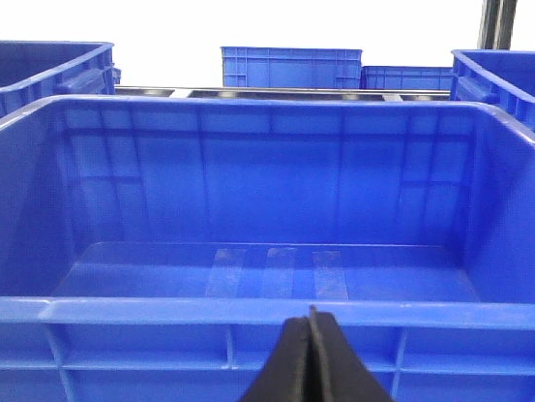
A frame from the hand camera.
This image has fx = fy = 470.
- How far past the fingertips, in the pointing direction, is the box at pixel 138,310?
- Roughly 5.5 cm.
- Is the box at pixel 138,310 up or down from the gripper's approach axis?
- Down.
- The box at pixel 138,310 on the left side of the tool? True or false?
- true
